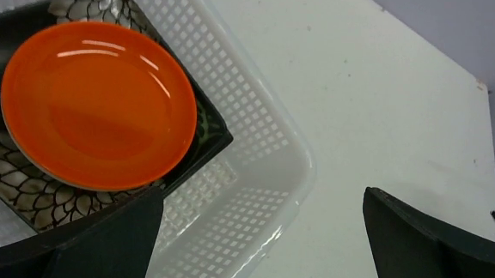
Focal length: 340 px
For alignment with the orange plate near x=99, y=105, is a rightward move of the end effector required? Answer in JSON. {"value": false}
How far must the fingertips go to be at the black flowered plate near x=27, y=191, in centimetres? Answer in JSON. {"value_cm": 20.5}
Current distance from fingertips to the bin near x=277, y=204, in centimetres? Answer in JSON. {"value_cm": 19.4}
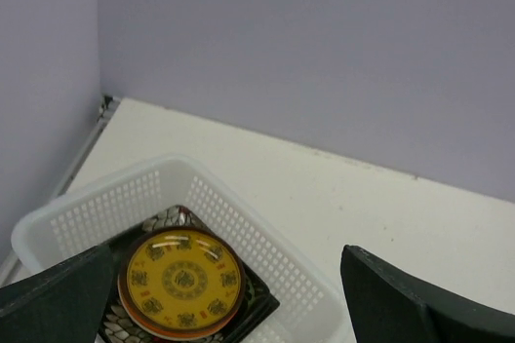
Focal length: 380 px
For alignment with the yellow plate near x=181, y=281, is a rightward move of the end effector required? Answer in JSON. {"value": false}
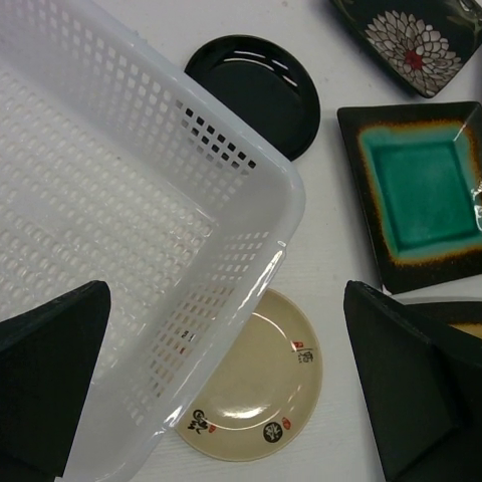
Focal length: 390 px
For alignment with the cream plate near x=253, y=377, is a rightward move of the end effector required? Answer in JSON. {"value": true}
